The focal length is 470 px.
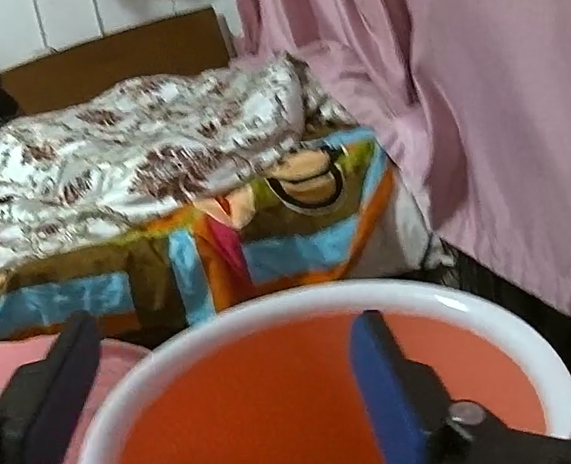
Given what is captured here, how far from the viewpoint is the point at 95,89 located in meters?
2.336

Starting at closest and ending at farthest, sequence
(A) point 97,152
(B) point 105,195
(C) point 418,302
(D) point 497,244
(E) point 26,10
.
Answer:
1. (C) point 418,302
2. (D) point 497,244
3. (B) point 105,195
4. (A) point 97,152
5. (E) point 26,10

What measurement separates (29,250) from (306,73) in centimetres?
81.8

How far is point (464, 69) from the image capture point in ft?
1.599

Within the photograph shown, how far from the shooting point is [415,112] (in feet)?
2.275

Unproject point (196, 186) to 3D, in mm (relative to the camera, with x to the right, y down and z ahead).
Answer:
(-167, -87, 868)

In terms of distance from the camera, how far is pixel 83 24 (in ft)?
7.581

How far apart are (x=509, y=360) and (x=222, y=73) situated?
1798 mm

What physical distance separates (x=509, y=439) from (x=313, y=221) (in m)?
0.637

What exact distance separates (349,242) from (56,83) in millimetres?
2235

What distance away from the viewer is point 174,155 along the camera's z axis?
905 mm

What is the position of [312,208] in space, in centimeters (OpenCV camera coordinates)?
(4.1, -3.6, 71.5)

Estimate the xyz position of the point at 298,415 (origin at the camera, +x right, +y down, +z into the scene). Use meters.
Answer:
(0.014, 0.153, 0.367)

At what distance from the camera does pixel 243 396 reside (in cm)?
34.4

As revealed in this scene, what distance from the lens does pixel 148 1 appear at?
2396 mm

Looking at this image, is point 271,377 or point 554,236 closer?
point 271,377

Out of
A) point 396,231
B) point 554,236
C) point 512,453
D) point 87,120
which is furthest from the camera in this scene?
point 87,120

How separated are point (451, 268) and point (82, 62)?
235.9 centimetres

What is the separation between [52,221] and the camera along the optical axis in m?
0.848

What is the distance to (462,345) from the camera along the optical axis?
1.006ft

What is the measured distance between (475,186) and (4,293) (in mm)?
702

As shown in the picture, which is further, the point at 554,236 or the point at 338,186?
the point at 338,186

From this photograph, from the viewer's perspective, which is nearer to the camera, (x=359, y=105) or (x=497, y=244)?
(x=497, y=244)
